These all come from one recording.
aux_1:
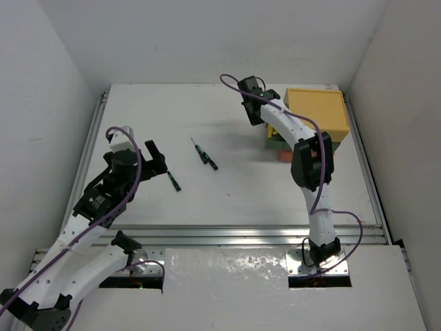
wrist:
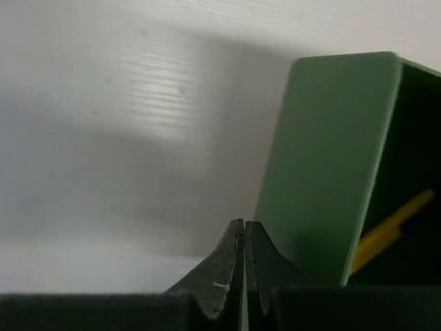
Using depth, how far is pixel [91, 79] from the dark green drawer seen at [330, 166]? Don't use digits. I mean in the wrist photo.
Fifteen centimetres
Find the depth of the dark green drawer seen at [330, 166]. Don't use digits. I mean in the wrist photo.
Thirteen centimetres
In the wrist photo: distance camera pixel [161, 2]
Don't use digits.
Twenty-two centimetres
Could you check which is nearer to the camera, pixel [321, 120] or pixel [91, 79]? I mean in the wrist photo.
Pixel [321, 120]
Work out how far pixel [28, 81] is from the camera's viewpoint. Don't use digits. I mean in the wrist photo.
Twenty-one centimetres
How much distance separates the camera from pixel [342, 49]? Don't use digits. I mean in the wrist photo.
Twenty-six centimetres
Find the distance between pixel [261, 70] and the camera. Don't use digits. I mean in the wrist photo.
Twenty-five centimetres
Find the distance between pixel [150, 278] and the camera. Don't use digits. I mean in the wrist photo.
Twenty-six centimetres
